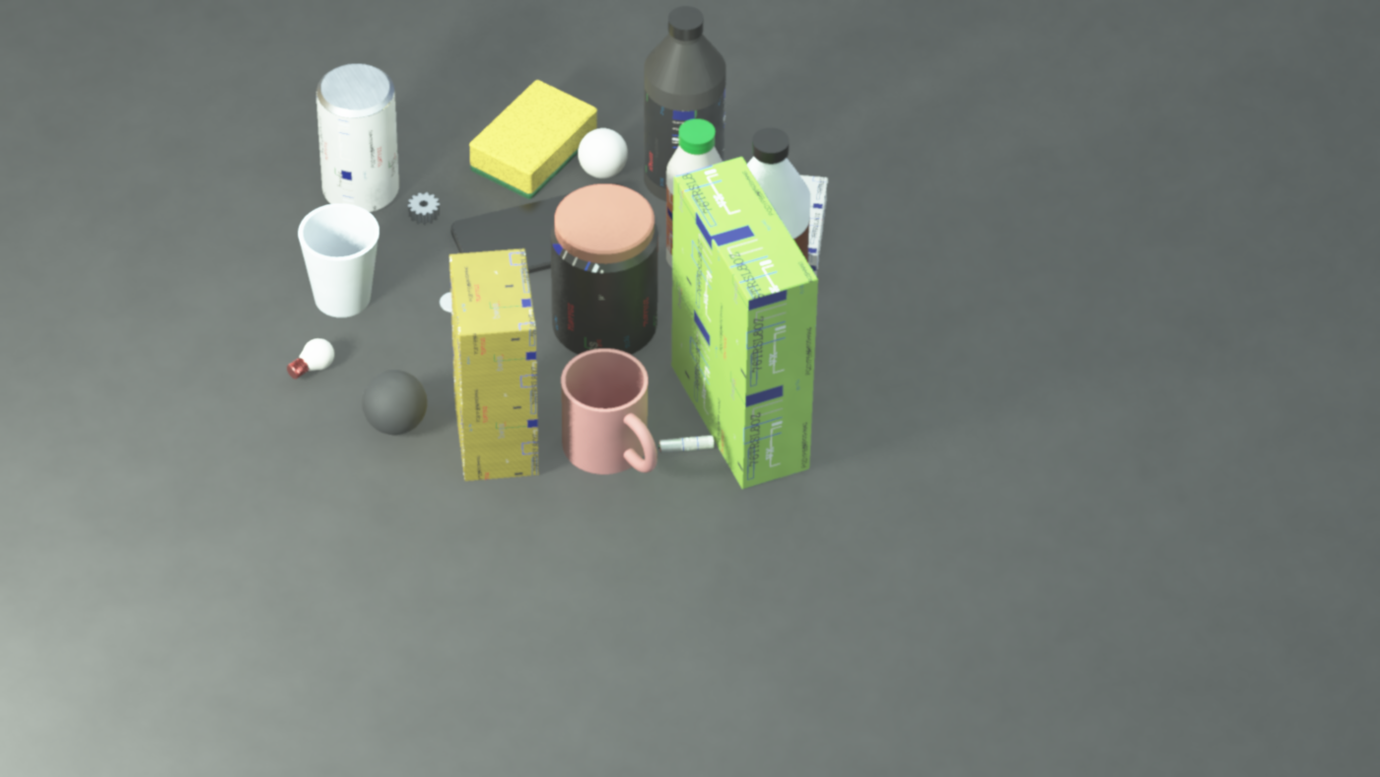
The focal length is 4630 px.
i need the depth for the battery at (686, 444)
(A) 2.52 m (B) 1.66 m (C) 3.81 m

(C)

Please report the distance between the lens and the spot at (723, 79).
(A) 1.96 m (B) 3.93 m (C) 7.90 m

(B)

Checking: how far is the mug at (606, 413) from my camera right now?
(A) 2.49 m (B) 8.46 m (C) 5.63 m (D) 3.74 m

(D)

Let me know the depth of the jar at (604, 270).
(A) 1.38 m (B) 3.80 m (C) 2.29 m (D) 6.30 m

(B)

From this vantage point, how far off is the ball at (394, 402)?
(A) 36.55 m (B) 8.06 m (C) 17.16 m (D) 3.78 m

(D)

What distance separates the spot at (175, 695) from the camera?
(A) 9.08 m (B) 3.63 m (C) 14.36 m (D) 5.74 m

(B)

